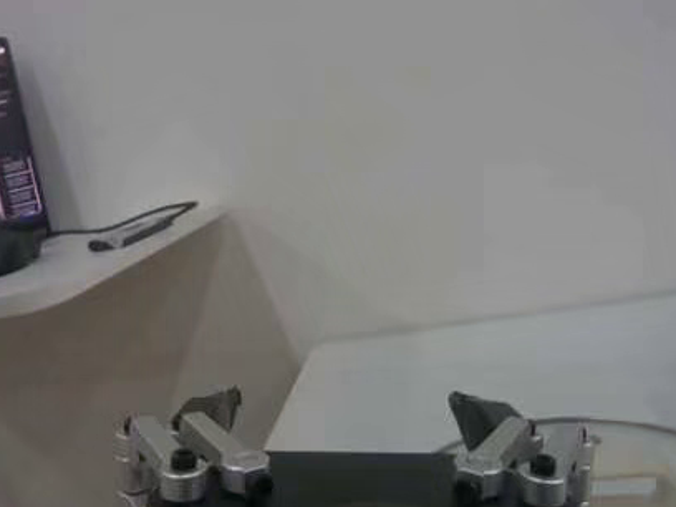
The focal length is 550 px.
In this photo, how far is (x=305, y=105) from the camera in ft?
2.148

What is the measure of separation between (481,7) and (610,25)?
136mm

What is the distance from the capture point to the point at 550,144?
24.44 inches

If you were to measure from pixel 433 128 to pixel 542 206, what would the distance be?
156 millimetres

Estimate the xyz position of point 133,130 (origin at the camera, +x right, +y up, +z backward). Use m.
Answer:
(-0.263, 0.158, -0.696)

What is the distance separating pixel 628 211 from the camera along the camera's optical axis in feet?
2.043

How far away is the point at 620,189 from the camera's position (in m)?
0.620

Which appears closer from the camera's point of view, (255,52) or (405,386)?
(405,386)

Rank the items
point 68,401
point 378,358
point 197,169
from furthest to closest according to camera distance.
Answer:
point 68,401, point 197,169, point 378,358

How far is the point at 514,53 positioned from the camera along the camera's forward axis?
0.606 meters

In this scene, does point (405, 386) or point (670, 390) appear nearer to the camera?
point (670, 390)

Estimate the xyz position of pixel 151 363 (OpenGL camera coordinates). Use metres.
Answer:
(-0.267, -0.158, -0.771)

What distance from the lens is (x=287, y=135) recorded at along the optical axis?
667mm

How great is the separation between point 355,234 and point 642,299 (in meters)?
0.344

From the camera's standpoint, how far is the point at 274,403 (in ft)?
2.474

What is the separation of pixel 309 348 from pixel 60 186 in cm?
40.1

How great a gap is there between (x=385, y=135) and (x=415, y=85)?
6.5cm

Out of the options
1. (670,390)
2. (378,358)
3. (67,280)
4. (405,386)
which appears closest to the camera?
(67,280)

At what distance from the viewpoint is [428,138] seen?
0.641 meters

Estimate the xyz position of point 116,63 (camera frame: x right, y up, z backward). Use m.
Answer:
(-0.277, 0.237, -0.679)

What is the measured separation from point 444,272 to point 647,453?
32.2cm

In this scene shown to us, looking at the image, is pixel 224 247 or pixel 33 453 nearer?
pixel 224 247

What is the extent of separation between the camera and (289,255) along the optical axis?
2.302 ft
